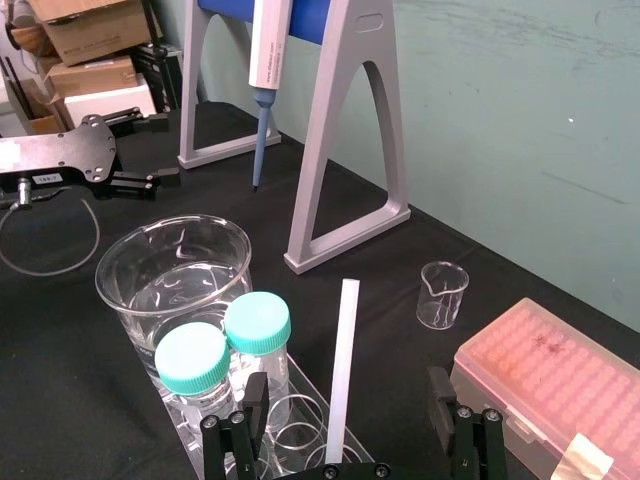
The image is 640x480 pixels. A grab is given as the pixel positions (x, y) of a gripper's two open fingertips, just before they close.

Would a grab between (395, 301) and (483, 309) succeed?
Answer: Yes

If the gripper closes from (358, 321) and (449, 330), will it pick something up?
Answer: No

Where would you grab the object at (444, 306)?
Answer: [[405, 291], [473, 309]]

